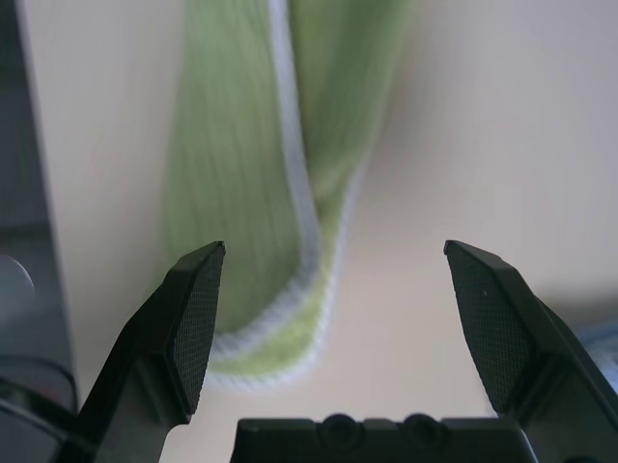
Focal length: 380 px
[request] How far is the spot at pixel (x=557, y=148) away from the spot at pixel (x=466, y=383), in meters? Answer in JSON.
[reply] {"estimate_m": 0.154}
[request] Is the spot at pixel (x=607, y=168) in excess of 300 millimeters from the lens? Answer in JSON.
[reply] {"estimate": false}
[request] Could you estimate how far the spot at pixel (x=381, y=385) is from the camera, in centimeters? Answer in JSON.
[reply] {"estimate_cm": 23.3}
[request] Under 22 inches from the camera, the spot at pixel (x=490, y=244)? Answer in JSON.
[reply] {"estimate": true}
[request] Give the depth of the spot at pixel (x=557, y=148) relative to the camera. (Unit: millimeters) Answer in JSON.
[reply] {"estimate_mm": 222}
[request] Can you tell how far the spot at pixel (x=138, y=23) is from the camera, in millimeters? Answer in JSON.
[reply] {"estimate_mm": 192}
